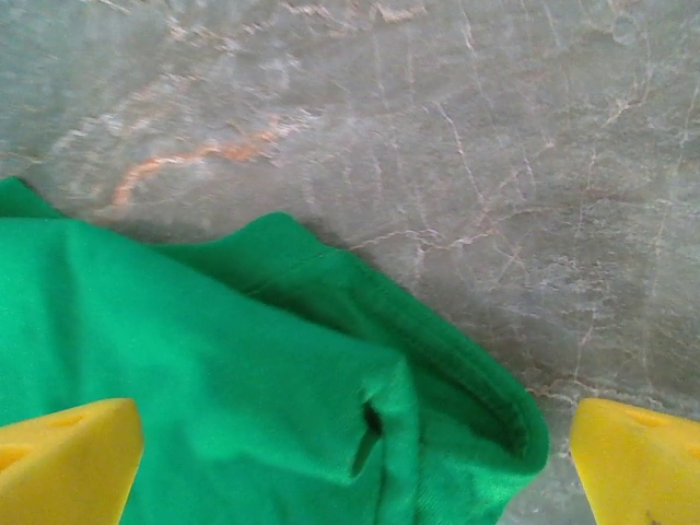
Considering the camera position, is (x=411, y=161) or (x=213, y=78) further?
(x=213, y=78)

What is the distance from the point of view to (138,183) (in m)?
0.171

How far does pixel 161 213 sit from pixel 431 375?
119 millimetres

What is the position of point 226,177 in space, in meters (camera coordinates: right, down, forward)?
(-0.046, -0.029, 0.152)

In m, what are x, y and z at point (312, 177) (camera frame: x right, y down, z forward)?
(-0.014, -0.026, 0.138)

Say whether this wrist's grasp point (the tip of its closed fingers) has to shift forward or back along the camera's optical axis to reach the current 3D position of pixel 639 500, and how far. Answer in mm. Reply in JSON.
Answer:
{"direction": "back", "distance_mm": 21}

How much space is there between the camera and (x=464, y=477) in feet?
0.321

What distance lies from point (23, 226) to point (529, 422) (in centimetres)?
18.4

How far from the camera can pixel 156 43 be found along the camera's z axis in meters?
0.162

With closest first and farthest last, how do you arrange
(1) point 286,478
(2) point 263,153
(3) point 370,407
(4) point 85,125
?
(3) point 370,407, (1) point 286,478, (2) point 263,153, (4) point 85,125

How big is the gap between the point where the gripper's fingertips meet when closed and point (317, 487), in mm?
33

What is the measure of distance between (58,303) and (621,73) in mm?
187

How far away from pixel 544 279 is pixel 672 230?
30 millimetres

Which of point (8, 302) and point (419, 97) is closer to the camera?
point (419, 97)

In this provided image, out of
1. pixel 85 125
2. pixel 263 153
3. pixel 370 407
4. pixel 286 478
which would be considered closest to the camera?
pixel 370 407

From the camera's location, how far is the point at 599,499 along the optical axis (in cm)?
8.4

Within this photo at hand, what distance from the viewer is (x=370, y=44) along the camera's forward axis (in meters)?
0.127

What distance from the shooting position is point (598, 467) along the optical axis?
84 mm

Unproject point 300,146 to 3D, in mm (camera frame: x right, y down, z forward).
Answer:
(-18, -37, 139)

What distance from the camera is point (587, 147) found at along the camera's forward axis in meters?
0.106

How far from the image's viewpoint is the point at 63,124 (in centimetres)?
18.7

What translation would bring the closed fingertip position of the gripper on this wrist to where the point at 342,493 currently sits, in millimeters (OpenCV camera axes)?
(-3, 25, 15)

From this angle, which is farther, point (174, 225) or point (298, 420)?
point (174, 225)

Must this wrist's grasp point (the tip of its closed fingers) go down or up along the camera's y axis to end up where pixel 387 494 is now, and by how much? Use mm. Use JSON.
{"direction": "down", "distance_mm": 21}

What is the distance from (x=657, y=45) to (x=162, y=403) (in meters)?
0.163

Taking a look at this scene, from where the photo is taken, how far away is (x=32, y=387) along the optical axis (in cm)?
16.0

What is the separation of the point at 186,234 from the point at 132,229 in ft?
0.098
